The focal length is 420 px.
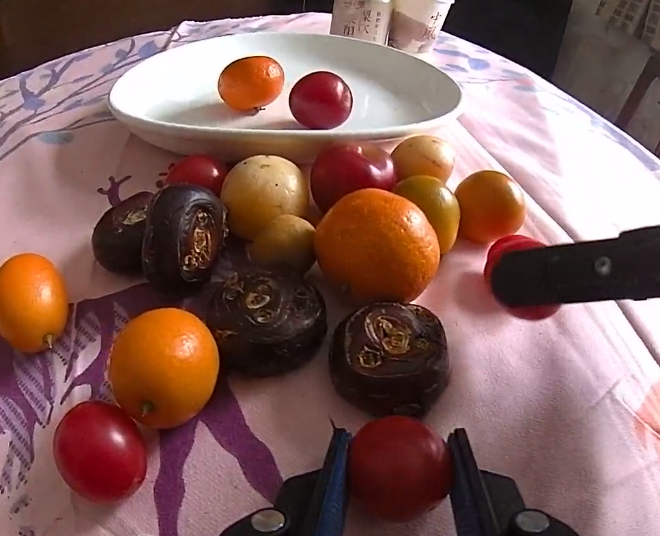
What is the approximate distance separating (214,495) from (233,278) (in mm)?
73

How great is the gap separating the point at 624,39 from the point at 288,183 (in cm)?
156.0

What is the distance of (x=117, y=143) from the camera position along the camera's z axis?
0.261 metres

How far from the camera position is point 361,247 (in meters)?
0.142

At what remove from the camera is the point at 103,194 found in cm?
21.4

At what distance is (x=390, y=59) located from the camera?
0.356 meters

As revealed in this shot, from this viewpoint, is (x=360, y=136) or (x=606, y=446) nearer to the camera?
(x=606, y=446)

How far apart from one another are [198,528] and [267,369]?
57 millimetres

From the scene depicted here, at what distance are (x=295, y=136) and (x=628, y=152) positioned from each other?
33.6 cm

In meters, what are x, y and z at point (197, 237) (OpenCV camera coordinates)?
(-0.051, -0.013, 0.156)

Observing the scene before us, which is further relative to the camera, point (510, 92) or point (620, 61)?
point (620, 61)

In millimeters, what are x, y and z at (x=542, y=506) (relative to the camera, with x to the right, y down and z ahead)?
(67, 76, 106)

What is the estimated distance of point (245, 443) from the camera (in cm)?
12.4

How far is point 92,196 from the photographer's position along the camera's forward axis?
21.3 cm

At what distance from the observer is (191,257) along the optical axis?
0.499 feet

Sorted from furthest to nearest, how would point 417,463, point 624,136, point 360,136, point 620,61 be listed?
point 620,61, point 624,136, point 360,136, point 417,463

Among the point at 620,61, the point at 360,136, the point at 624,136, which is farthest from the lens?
the point at 620,61

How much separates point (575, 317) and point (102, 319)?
0.685 feet

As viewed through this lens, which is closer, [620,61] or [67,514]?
[67,514]

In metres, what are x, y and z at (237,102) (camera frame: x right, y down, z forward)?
(-0.065, -0.113, 0.265)

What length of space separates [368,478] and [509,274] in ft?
0.251

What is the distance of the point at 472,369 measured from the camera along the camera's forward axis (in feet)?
0.485

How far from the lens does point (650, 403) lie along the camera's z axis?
13.5cm
